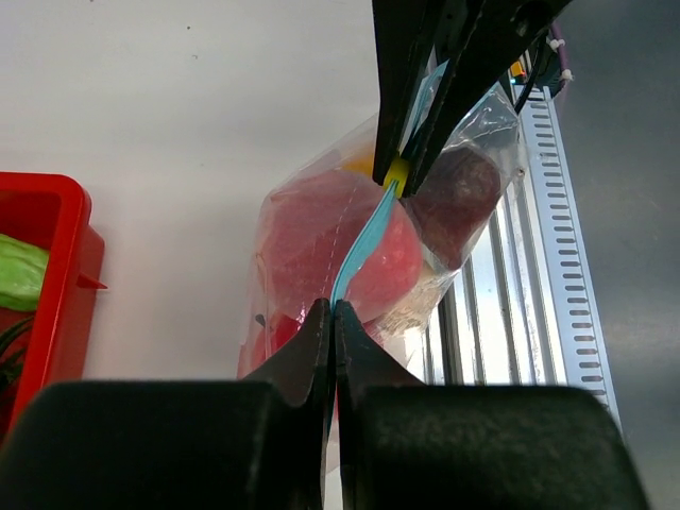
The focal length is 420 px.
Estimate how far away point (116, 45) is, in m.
0.394
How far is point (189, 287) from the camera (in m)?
0.331
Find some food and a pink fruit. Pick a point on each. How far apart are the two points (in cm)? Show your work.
Food: at (22, 259), depth ≈ 27.8 cm
Pink fruit: at (312, 218), depth ≈ 17.8 cm
Offset in the image plane ≈ 20.5 cm
Depth offset = 27.8 - 17.8 = 10.0 cm
Straight-line distance = √(offset in the image plane² + depth offset²) = √(20.5² + 10.0²) = 22.8 cm
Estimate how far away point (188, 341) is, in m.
0.318
